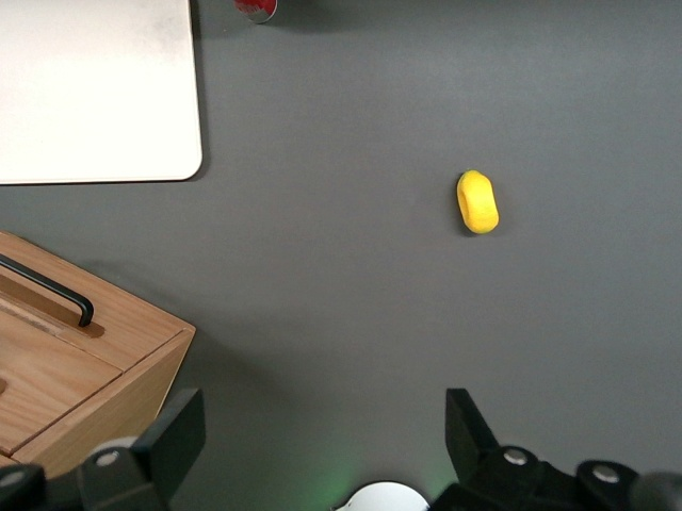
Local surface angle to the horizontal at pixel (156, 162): 1°
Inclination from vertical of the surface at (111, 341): 1°
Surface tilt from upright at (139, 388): 2°
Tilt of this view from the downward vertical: 11°
